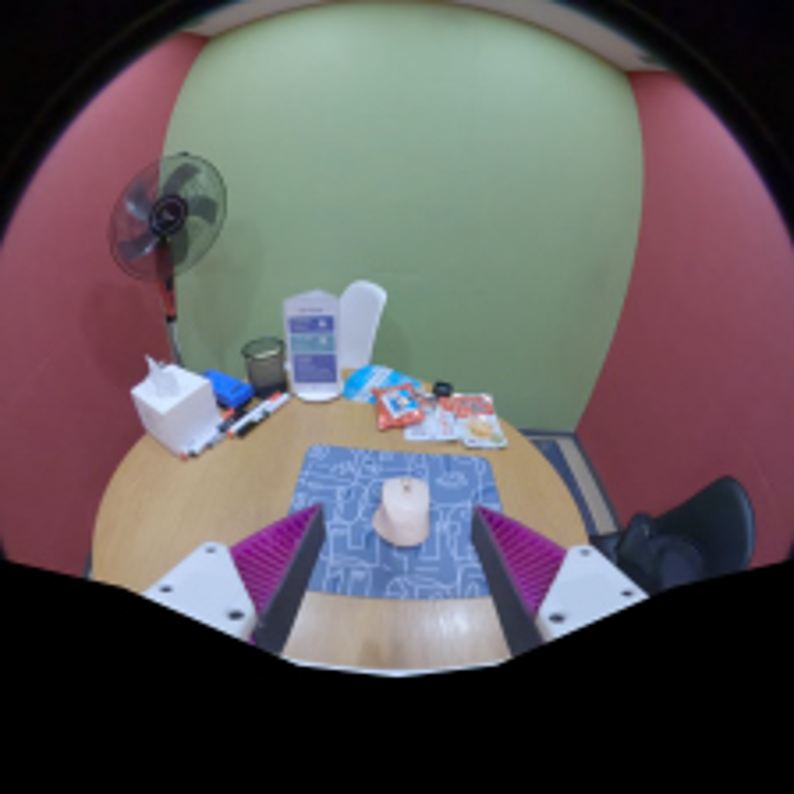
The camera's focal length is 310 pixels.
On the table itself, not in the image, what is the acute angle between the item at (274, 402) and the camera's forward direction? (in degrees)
18°
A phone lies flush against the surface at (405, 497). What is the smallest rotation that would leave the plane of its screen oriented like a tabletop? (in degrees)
17°
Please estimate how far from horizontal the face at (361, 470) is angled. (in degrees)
1°
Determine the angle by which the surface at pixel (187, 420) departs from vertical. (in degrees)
1°
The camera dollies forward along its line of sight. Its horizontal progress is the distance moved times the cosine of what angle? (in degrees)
34°
